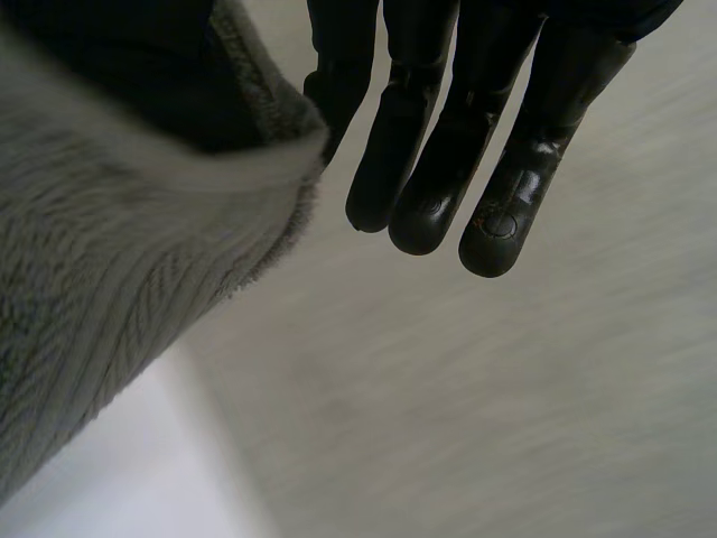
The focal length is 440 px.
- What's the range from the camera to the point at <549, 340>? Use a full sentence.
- Relative to the camera, the point at <549, 340> sits at a depth of 50.2 cm.
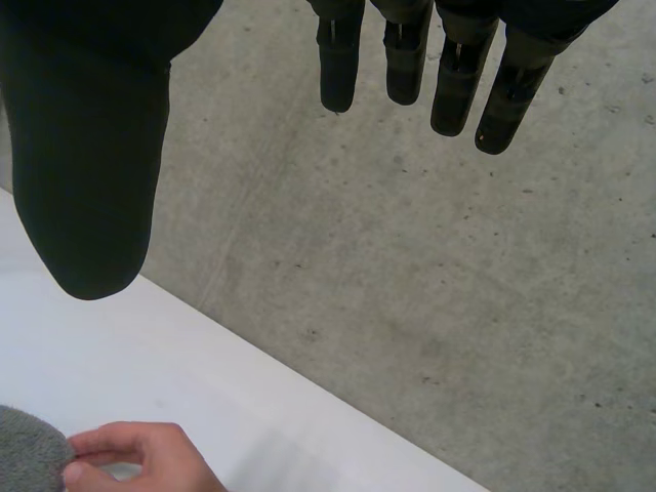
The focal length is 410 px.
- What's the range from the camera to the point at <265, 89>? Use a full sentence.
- Relative to the camera, the point at <265, 89> sits at a depth of 69.1 cm.
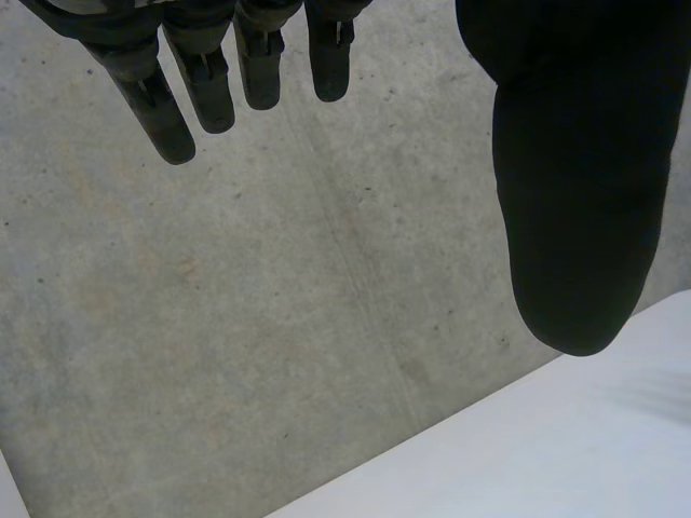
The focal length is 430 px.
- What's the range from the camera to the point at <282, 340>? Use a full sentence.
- Relative to the camera, the point at <282, 340> sits at a depth of 68.7 cm.
